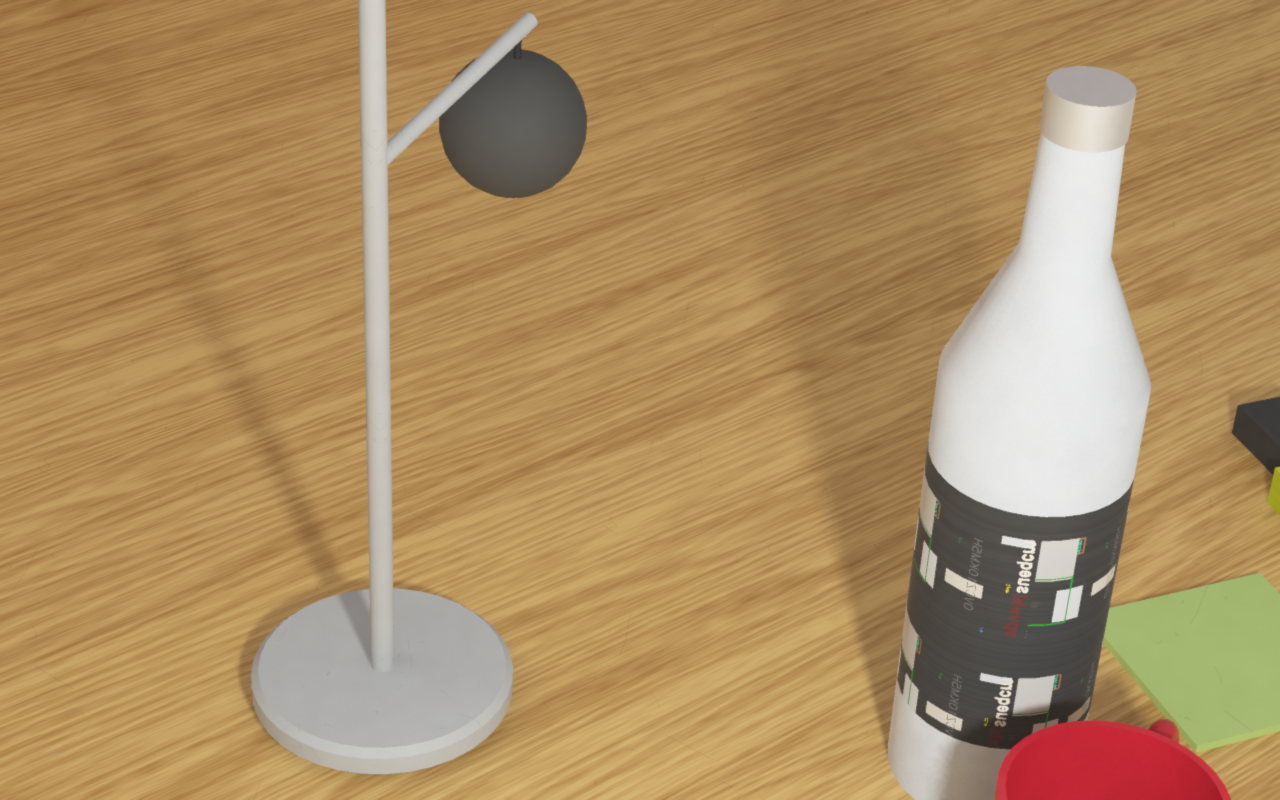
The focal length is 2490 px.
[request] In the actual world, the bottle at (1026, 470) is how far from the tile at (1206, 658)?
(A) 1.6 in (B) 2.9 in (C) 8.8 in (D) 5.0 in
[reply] C
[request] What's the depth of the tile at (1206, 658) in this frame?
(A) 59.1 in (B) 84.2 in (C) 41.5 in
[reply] C
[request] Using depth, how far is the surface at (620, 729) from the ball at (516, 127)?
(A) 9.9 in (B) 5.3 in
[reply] A
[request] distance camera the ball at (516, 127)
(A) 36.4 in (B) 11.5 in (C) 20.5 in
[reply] A
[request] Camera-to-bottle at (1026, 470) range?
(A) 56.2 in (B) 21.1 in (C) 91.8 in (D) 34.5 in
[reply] D
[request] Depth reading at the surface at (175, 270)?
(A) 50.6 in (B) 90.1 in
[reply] A
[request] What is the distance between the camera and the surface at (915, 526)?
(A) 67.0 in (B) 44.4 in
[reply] B
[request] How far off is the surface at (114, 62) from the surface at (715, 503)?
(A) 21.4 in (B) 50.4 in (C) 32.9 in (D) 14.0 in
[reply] A
